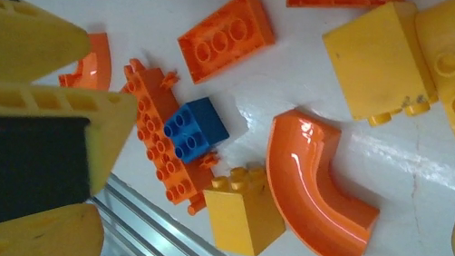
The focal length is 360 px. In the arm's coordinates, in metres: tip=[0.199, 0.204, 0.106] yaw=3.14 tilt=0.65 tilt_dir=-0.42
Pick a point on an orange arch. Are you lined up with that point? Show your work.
Orange arch: at (332, 221)
Going straight down, the gripper lands at: (391, 131)
Offset right in the picture ≈ -0.023 m
Offset up in the picture ≈ -0.052 m
Picture right, in the arm's axes = (cos(yaw), sin(yaw)) = (cos(3.14), sin(3.14)) = (-1.000, 0.002)
Picture up, in the arm's axes = (-sin(yaw), cos(yaw)) = (-0.002, -1.000)
Move = offset right * picture right + offset up * picture up = -0.023 * (-1.000, 0.002) + (-0.052) * (-0.002, -1.000) = (0.023, 0.052) m
Goal = tip + move = (0.199, 0.204) + (0.023, 0.052) = (0.222, 0.256) m
Length of the move = sqrt(0.023^2 + 0.052^2) = 0.057 m
Lined up (within 0.02 m)? 0.057 >= 0.02, so no
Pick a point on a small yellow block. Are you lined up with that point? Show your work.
Small yellow block: at (247, 222)
Going straight down, the gripper lands at: (391, 131)
Offset right in the picture ≈ -0.066 m
Offset up in the picture ≈ -0.059 m
Picture right, in the arm's axes = (cos(yaw), sin(yaw)) = (cos(3.14), sin(3.14)) = (-1.000, 0.002)
Picture up, in the arm's axes = (-sin(yaw), cos(yaw)) = (-0.002, -1.000)
Move = offset right * picture right + offset up * picture up = -0.066 * (-1.000, 0.002) + (-0.059) * (-0.002, -1.000) = (0.066, 0.059) m
Goal = tip + move = (0.199, 0.204) + (0.066, 0.059) = (0.265, 0.263) m
Length of the move = sqrt(0.066^2 + 0.059^2) = 0.089 m
Lined up (within 0.02 m)? 0.089 >= 0.02, so no
